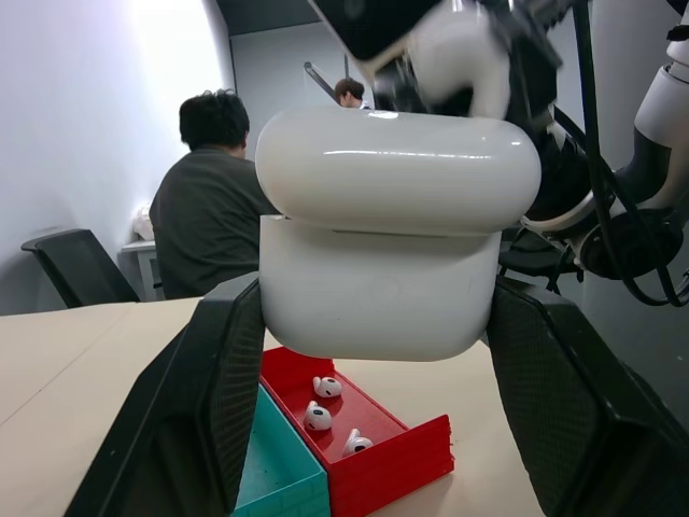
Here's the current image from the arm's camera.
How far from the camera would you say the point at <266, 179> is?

77 mm

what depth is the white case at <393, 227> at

79 mm

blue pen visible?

no

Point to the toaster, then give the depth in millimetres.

There isn't a toaster in this view.

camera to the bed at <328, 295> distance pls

I can't find the bed in this picture.

